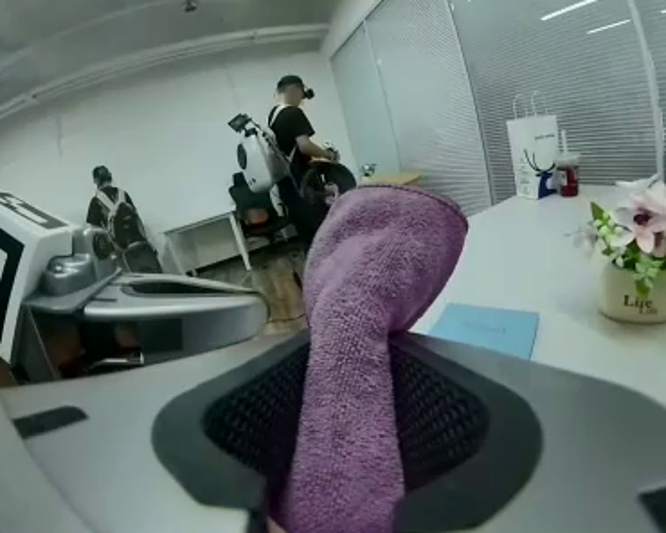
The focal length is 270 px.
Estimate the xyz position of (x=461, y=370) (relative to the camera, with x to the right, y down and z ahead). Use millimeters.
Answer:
(36, 31, 73)

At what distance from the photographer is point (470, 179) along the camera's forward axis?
1.919m

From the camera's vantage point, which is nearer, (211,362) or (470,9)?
(211,362)

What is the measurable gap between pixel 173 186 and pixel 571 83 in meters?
4.226

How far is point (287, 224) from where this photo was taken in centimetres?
365.3

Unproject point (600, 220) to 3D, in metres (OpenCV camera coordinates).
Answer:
(0.344, -0.040, 0.258)

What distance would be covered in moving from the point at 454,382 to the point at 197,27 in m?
4.353

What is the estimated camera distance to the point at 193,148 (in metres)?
3.289

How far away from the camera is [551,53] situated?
87.3 cm

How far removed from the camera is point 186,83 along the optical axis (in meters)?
2.995

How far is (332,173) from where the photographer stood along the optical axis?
983 millimetres

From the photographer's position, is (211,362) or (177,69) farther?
(177,69)

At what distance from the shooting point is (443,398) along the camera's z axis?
0.073 meters

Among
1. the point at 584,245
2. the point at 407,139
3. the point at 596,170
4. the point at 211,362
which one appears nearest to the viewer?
the point at 211,362

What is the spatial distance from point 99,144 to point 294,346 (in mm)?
4596

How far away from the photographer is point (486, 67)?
4.178 ft

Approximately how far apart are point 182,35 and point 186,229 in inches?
104.04

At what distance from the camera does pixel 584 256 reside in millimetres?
429

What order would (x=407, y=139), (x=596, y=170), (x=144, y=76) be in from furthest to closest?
1. (x=144, y=76)
2. (x=407, y=139)
3. (x=596, y=170)

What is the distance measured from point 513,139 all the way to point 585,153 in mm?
730

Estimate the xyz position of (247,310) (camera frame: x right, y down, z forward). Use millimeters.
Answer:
(-51, 27, 164)

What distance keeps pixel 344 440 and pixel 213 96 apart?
13.887ft

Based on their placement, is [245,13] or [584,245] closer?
[584,245]
